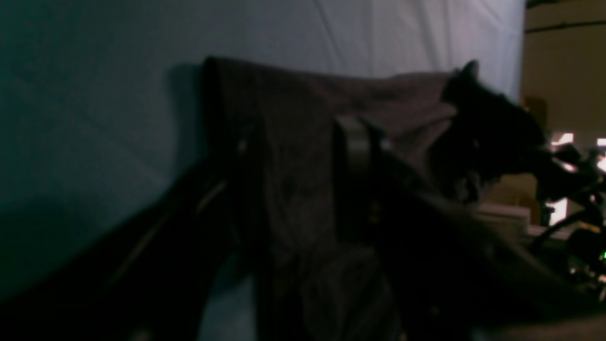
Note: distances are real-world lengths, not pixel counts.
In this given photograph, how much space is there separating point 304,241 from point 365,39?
0.16 meters

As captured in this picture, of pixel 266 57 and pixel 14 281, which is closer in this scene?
pixel 14 281

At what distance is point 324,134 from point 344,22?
0.283 feet

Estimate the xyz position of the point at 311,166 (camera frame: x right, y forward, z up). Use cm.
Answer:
(0.6, 18.3, 0.3)

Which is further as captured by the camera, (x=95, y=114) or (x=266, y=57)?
(x=266, y=57)

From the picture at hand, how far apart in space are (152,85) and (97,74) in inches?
0.72

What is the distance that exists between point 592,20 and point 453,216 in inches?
95.72

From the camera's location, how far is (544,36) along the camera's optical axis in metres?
1.78

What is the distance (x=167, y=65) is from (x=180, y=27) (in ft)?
0.06

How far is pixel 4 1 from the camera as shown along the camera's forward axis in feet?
0.28

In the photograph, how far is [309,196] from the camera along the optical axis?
186 mm

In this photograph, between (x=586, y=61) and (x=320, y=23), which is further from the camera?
(x=586, y=61)

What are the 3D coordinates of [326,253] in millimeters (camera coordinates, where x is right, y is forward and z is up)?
(16, 204, -56)

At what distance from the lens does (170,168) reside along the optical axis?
125 millimetres

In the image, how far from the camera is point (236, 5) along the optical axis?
142 millimetres

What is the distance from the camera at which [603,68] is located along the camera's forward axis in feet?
5.28

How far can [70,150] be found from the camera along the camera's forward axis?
99 mm

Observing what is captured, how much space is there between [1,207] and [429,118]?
0.33 metres

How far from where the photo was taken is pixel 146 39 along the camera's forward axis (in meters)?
0.11

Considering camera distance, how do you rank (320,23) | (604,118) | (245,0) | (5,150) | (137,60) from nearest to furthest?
(5,150) < (137,60) < (245,0) < (320,23) < (604,118)

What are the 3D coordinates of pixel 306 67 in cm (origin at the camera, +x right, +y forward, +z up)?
(0.2, 18.3, 6.3)

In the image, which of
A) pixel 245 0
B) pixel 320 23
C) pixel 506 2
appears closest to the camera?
pixel 245 0

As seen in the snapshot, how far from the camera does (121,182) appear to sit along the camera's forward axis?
0.11 metres
